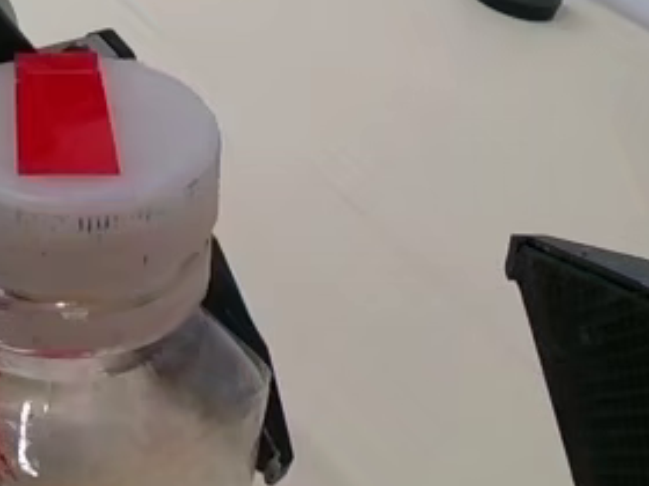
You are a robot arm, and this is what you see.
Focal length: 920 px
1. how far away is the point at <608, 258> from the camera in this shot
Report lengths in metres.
0.097 m.
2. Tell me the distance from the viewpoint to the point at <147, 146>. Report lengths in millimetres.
118 mm.
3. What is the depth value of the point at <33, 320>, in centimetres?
11.4 cm.
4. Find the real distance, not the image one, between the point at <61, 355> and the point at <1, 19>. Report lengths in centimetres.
7.8 cm.
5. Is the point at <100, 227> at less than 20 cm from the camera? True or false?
True.
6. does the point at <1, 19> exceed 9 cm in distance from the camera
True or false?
True.
